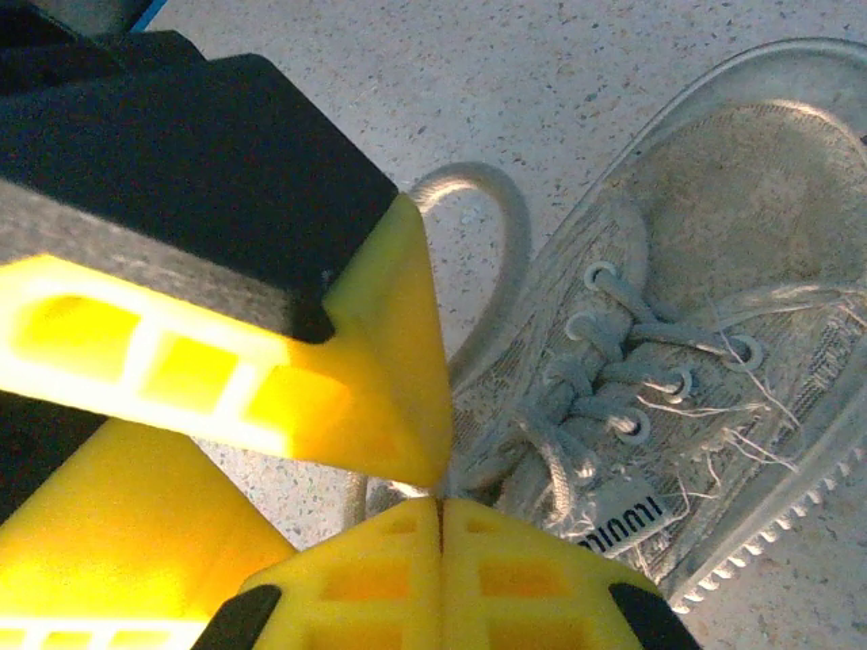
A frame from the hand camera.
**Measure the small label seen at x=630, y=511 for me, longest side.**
2.0 centimetres

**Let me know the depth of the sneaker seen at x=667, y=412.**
12.3 centimetres

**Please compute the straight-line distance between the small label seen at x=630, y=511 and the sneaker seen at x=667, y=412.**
2.4 centimetres

